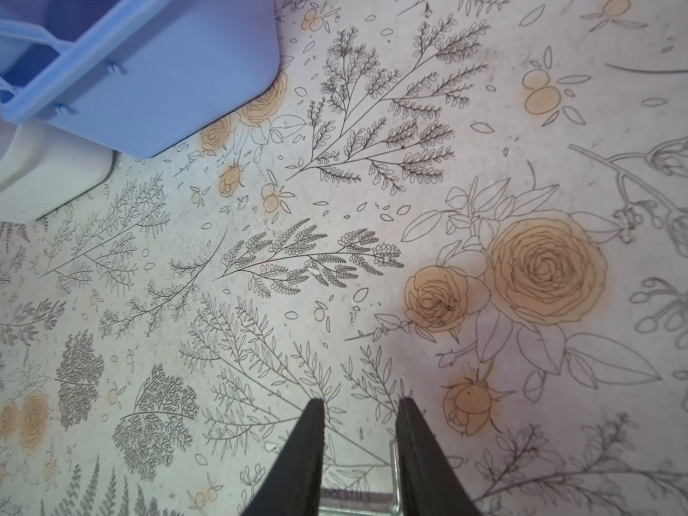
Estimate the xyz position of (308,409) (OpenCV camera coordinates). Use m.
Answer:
(-0.010, 0.042, 0.088)

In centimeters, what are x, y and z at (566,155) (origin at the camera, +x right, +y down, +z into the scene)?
(8.8, -3.8, 10.7)

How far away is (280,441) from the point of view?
14.4 cm

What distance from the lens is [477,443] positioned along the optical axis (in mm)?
107

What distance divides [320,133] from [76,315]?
23.5 cm

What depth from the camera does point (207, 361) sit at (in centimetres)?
17.2

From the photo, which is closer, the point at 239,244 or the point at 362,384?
the point at 362,384

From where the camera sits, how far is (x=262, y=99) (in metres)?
0.186

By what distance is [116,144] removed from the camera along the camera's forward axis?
205 millimetres

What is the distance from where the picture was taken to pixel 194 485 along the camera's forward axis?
0.163 meters

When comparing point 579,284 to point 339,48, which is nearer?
point 579,284

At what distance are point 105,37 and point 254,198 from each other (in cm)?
8.9

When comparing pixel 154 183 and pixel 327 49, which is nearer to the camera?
pixel 327 49

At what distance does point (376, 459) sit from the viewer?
0.401 feet

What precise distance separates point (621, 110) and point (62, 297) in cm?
37.7

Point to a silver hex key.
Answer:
(400, 471)

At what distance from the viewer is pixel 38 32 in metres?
0.143
